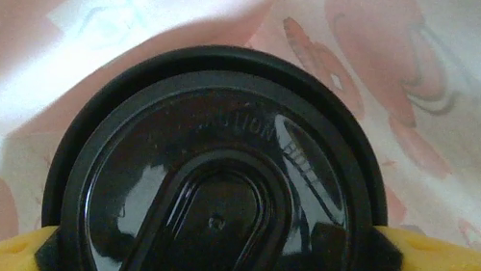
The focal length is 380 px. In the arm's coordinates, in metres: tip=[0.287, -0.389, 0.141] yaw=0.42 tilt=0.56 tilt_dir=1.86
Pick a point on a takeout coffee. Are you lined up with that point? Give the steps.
Takeout coffee: pixel (215, 203)
Spot straight below the gripper: (217, 246)
Error right in the picture ~ 0.000 m
Error up in the picture ~ 0.010 m
Picture right, in the arm's axes = (cos(yaw), sin(yaw)) = (cos(0.42), sin(0.42)) = (0.913, 0.408)
Picture up, in the arm's axes = (-sin(yaw), cos(yaw)) = (-0.408, 0.913)
Move = error right * picture right + error up * picture up = 0.000 * (0.913, 0.408) + 0.010 * (-0.408, 0.913) = (-0.004, 0.009) m
Target = tip + move = (0.287, -0.389) + (-0.004, 0.009) = (0.283, -0.380) m
Distance to move = sqrt((-0.004)**2 + 0.009**2) = 0.010 m
Lined up (within 0.02 m)? 0.010 < 0.02, so yes
